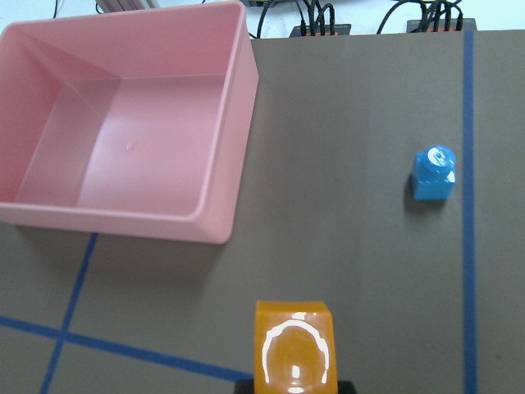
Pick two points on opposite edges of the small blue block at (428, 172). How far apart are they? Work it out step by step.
Actual size ≈ 3.6 cm
Edge pixels: (412, 172), (454, 172)
Apparent size = 454 - 412 = 42 px
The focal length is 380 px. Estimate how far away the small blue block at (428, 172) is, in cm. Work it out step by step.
Depth = focal length * actual size / apparent size = 380 * 3.6 / 42 = 32.6 cm
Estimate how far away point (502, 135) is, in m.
0.38
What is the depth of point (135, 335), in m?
0.38
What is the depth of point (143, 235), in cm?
38.8
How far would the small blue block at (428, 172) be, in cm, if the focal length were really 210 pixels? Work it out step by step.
Depth = focal length * actual size / apparent size = 210 * 3.6 / 42 = 18.0 cm
